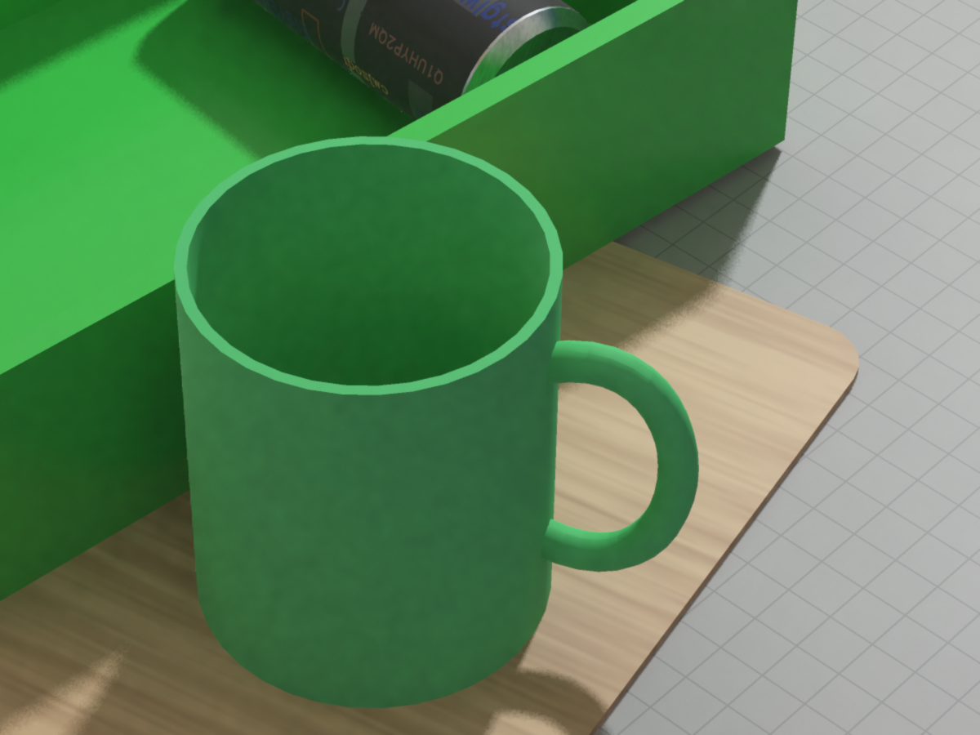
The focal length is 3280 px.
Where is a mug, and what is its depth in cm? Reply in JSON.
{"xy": [394, 481], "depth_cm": 76.1}
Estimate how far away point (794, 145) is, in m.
0.980
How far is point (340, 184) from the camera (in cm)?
81.3
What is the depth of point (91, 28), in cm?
100.9
